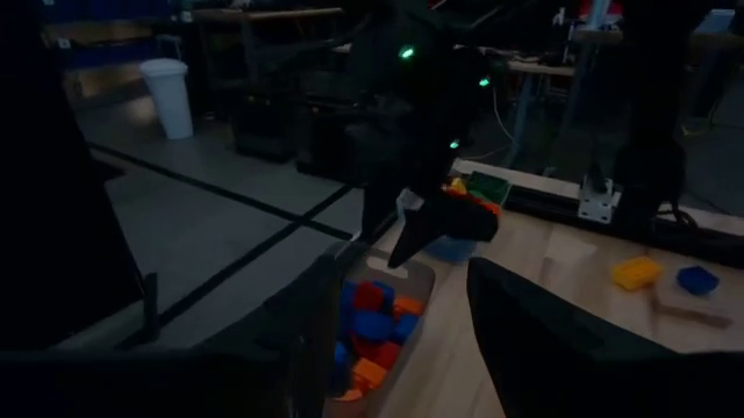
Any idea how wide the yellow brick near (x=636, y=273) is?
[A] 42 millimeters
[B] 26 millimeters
A

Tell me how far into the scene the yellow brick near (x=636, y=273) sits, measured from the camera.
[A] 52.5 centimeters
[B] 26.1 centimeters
A

